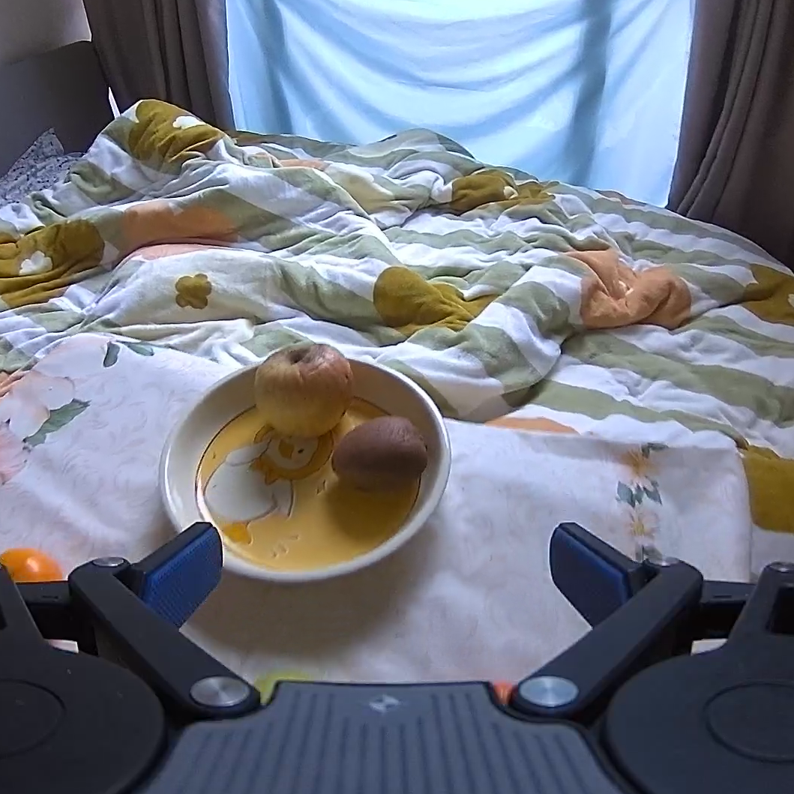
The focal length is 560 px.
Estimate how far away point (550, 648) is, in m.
0.299
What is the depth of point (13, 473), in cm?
39.8
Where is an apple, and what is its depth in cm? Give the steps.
Location: (301, 385)
Edge pixels: (255, 391), (352, 391)
Span in pixels = 352 - 255 = 97 px
Real span ~ 6.8 cm
Depth = focal length * real span / span in pixels = 560 * 6.8 / 97 = 39.3 cm
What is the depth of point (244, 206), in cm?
97.6
